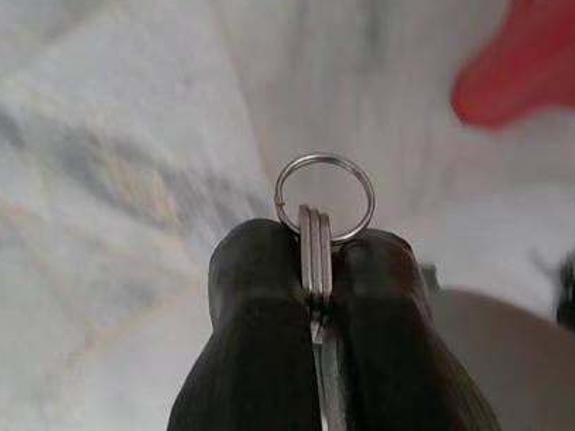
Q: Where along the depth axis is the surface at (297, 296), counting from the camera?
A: about 3.0 inches
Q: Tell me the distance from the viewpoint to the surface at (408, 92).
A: about 25.4 inches
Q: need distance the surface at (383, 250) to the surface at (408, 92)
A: about 23.2 inches
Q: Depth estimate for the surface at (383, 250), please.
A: about 3.4 inches
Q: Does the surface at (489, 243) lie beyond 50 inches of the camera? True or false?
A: false
